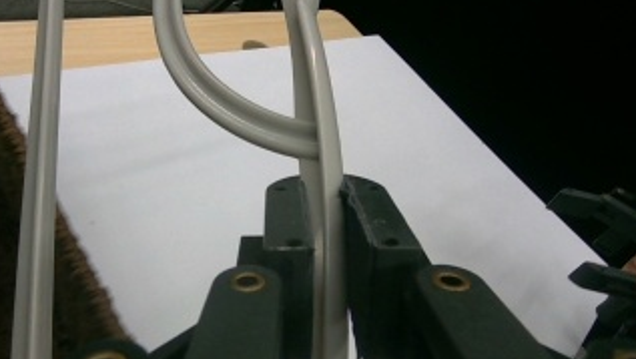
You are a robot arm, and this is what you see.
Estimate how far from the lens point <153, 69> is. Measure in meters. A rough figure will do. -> 0.44 meters
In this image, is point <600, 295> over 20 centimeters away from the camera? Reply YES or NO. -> YES
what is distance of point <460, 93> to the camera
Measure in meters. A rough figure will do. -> 1.24 meters
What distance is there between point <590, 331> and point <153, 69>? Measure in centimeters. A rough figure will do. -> 57 centimeters
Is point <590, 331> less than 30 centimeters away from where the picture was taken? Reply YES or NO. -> NO
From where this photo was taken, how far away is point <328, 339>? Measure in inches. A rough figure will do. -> 4 inches
